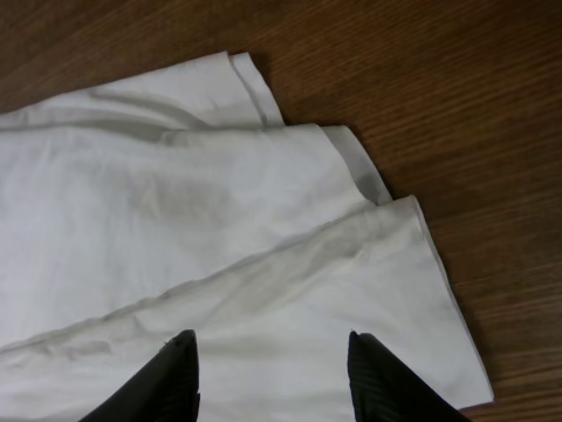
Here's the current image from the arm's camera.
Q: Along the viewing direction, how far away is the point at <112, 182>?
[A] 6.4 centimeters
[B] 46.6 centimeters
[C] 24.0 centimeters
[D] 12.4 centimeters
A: C
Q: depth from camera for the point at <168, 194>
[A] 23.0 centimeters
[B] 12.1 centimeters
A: A
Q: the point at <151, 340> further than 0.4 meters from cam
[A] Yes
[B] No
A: B
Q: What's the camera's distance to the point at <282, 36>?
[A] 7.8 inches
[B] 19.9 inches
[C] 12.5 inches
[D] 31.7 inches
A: A
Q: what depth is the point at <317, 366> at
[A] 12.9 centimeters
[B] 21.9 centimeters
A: B
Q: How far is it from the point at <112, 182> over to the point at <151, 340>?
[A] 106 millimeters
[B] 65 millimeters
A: A
